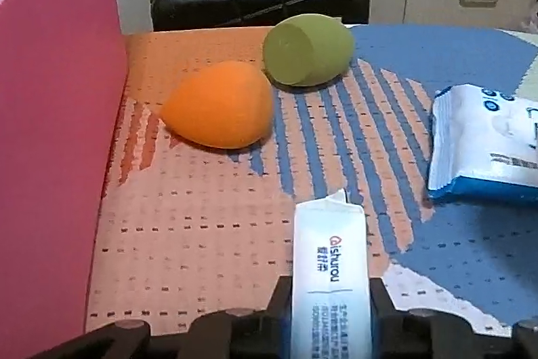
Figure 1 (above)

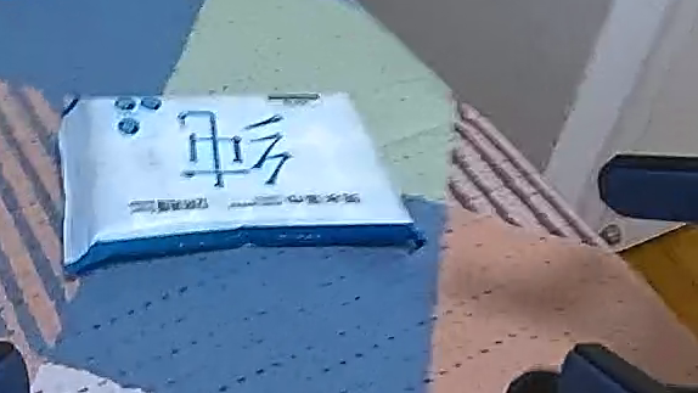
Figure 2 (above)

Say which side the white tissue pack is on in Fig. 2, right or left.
left
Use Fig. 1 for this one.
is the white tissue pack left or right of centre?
right
